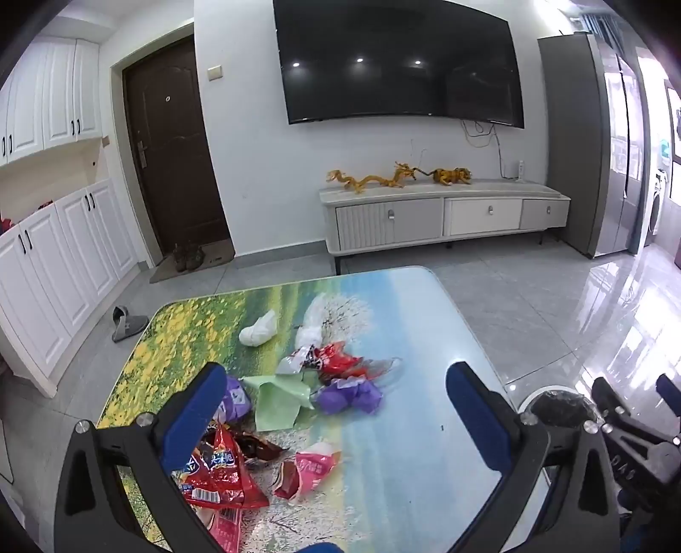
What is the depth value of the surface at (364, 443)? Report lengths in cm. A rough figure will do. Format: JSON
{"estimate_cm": 23}
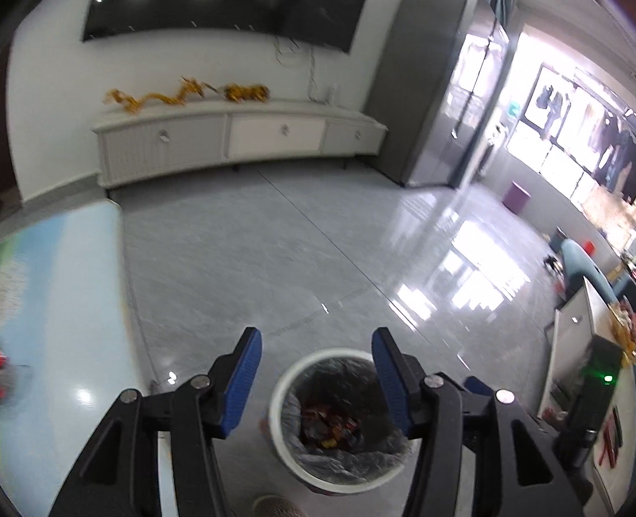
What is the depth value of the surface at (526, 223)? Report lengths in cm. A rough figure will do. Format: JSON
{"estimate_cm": 270}
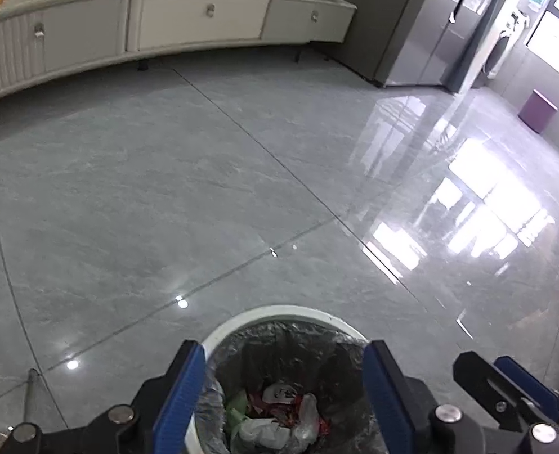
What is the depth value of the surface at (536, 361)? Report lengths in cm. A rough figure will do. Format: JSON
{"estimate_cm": 80}
